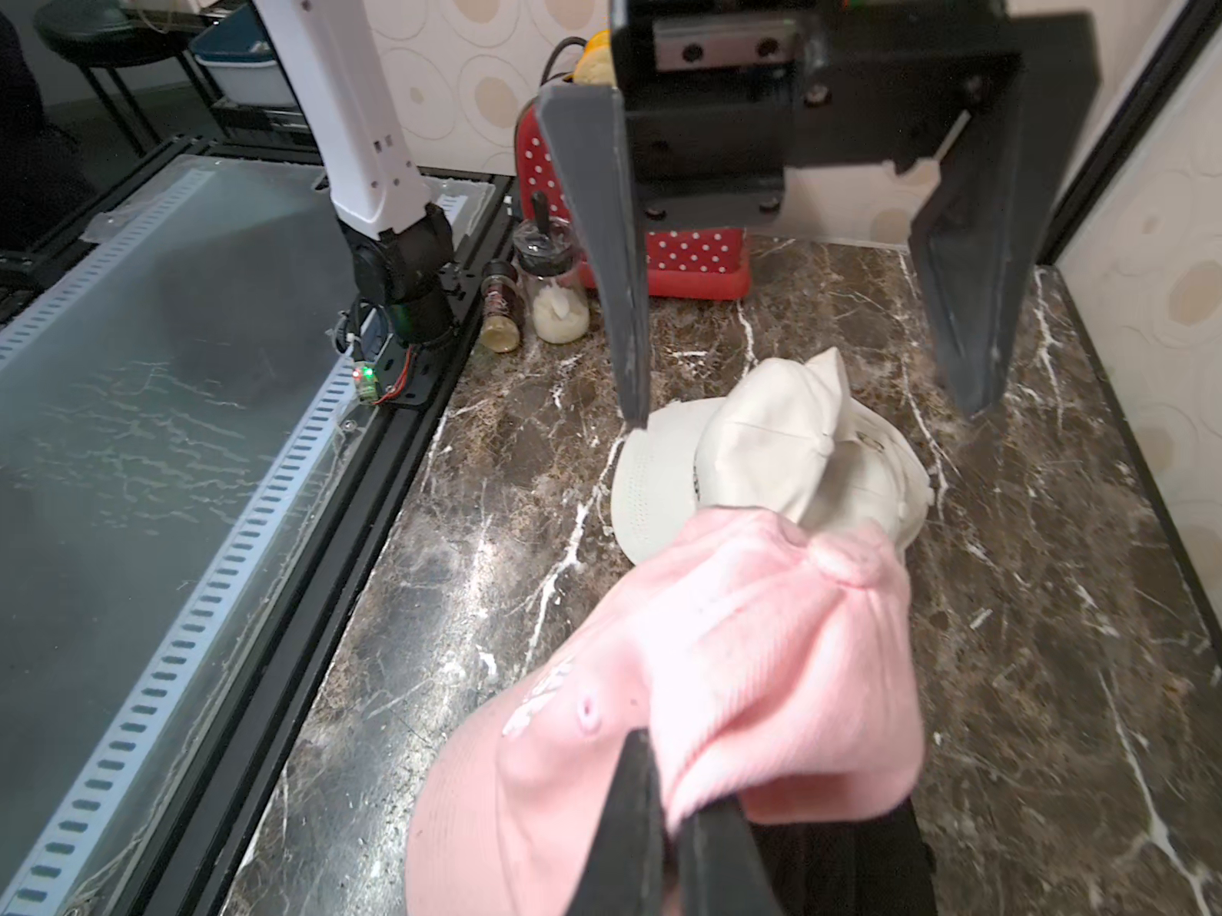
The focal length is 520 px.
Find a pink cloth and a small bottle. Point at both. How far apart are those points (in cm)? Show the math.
Pink cloth: pixel (742, 648), depth: about 7.9 cm
Small bottle: pixel (501, 293), depth: about 57.7 cm
Offset across the image: about 28.2 cm
Depth offset = 57.7 - 7.9 = 49.8 cm
Total distance = sqrt(offset across the image^2 + depth offset^2) = sqrt(28.2^2 + 49.8^2) = 57.2 cm
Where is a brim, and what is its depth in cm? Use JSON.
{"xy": [655, 501], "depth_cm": 46.1}
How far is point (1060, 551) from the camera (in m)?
0.47
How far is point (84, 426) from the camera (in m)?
0.50
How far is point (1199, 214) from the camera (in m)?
0.53
